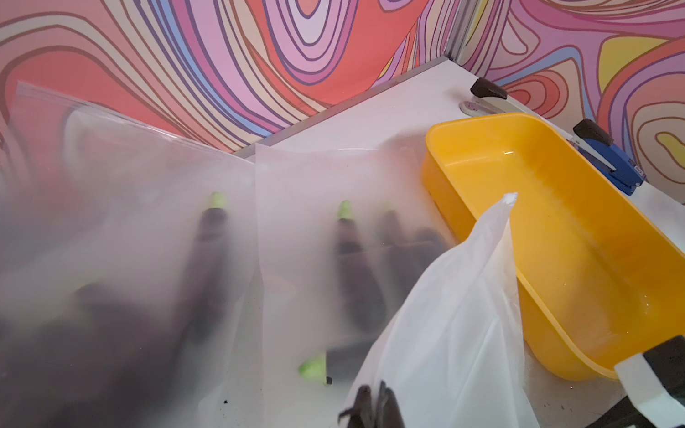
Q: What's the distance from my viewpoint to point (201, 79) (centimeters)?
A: about 39.6 centimeters
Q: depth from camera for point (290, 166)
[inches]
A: about 17.3 inches
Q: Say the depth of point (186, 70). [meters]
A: about 0.379 meters
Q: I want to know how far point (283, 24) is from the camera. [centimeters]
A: about 43.0 centimeters
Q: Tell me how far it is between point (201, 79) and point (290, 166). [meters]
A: about 0.139 meters
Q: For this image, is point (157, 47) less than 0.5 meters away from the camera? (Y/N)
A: Y
